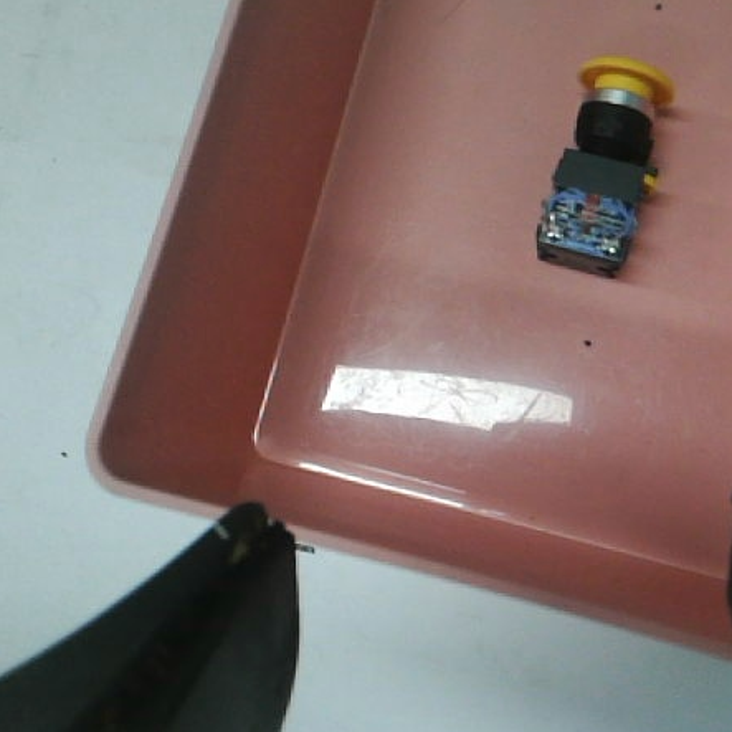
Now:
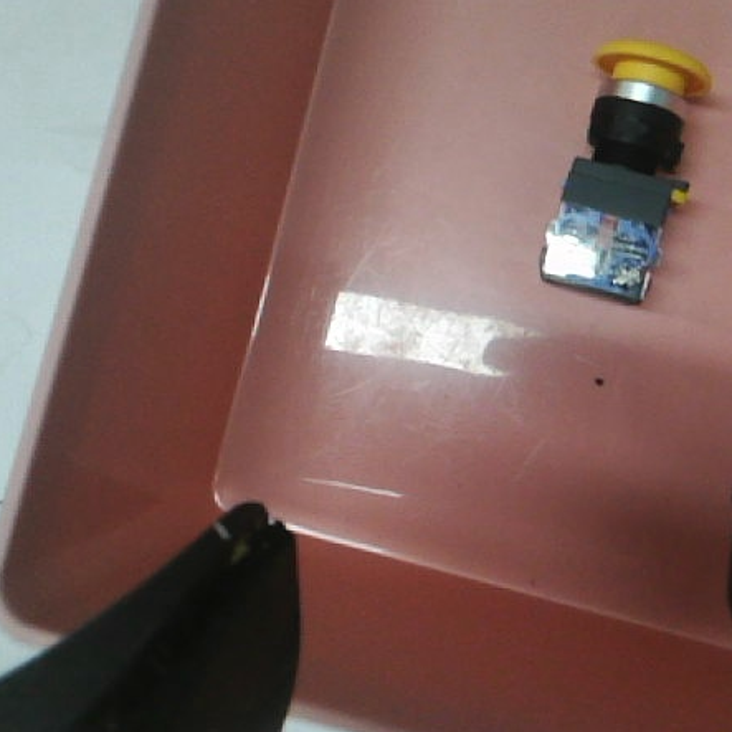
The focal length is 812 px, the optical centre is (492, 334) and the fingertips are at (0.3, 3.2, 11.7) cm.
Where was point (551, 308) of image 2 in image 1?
[544, 280]
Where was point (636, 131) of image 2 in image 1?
[615, 128]
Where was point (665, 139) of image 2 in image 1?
[638, 136]
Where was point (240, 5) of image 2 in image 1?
[296, 31]
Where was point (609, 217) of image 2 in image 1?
[593, 196]
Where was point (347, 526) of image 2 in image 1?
[368, 468]
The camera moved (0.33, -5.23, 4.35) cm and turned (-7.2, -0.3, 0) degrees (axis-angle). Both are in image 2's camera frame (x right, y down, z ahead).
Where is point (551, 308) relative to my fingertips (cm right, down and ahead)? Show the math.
Match in image 1: (544, 280)
Lens distortion: small
Without the rotation = (544, 280) rotated by (7.2, 0.3, 0) degrees = (549, 176)
Shift in y = 176 - 308 = -132 px
Pixels from centre = 176 - 334 = -158 px
Depth = (focal length * move down - pixels from centre * move ahead) / shift = (812 * (-5.23) - (-158) * 4.35) / (-132) = (-4246.76 - (-687.3)) / (-132) = -3559.46 / (-132) = 27.0 cm
Right of the camera = (x - centre x) * depth / focal length = (551 - 492) * 27.0 / 812 = 2.0 cm
Down from the camera = (y - centre y) * depth / focal length = (308 - 334) * 27.0 / 812 = -0.9 cm
Offset = (right, down, depth) - fingertips = (2.0, -0.9, 27.0) - (0.3, 3.2, 11.7) = (1.7, -4.1, 15.3) cm
Between the fingers? no
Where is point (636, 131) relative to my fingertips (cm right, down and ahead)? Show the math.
Match in image 1: (615, 128)
Lens distortion: small
Without the rotation = (615, 128) rotated by (7.2, 0.3, 0) degrees = (625, 15)
Shift in y = 15 - 131 = -116 px
Pixels from centre = 15 - 334 = -319 px
Depth = (focal length * move down - pixels from centre * move ahead) / shift = (812 * (-5.23) - (-319) * 4.35) / (-116) = (-4246.76 - (-1387.65)) / (-116) = -2859.11 / (-116) = 24.6 cm
Right of the camera = (x - centre x) * depth / focal length = (636 - 492) * 24.6 / 812 = 4.4 cm
Down from the camera = (y - centre y) * depth / focal length = (131 - 334) * 24.6 / 812 = -6.2 cm
Offset = (right, down, depth) - fingertips = (4.4, -6.2, 24.6) - (0.3, 3.2, 11.7) = (4.1, -9.4, 12.9) cm
Between the fingers? no
